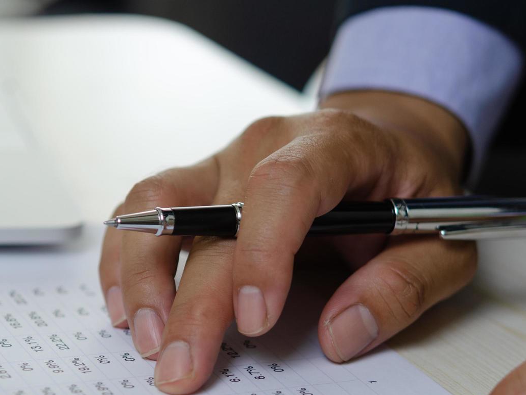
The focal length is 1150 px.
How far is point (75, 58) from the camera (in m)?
0.65
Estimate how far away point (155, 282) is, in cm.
35.5
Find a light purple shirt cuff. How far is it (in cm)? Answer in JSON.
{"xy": [430, 64], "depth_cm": 47.5}
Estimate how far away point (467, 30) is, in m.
0.48
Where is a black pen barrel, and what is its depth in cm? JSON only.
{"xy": [320, 226], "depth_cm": 35.3}
